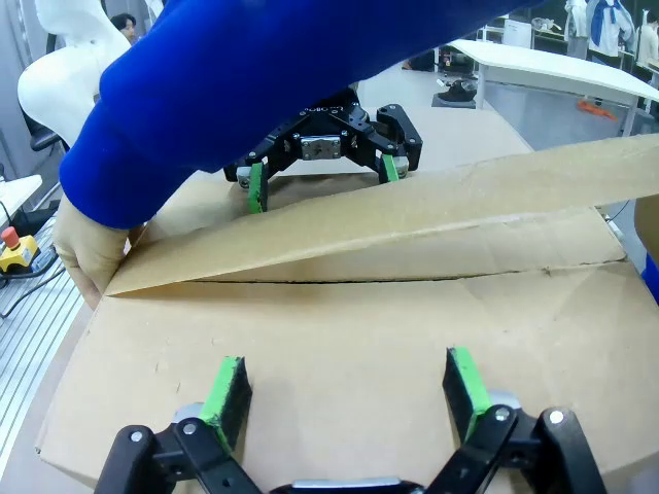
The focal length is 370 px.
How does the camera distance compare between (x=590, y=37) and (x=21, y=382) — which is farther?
(x=590, y=37)

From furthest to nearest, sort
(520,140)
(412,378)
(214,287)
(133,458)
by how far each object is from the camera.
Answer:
(520,140) → (214,287) → (412,378) → (133,458)

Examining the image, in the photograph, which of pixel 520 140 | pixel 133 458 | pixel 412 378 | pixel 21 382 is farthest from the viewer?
pixel 520 140

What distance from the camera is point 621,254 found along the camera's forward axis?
20.6cm

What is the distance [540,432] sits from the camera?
87 millimetres

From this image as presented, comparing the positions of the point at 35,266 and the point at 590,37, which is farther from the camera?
the point at 590,37

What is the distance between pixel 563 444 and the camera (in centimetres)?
7.6

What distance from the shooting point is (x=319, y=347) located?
6.18 inches

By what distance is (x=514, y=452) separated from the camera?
88mm

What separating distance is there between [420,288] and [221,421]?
13.0 cm

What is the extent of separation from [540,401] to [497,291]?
78 millimetres

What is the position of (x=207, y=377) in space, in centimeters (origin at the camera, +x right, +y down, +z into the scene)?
(-5.5, 5.4, 15.5)

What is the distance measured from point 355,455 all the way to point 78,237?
0.673 feet

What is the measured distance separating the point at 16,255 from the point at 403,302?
0.799 metres

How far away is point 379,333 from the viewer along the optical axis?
16.1cm

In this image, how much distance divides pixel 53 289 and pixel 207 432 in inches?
27.27

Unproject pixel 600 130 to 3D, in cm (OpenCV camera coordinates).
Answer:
(274.8, -129.3, 292.5)

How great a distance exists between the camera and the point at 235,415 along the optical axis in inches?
4.64

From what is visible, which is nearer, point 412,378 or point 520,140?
point 412,378

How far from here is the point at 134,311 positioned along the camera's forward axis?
0.649ft

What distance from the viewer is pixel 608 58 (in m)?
3.389

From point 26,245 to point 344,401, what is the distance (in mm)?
812

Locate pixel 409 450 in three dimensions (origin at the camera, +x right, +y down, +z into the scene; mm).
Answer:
(28, 69, 118)
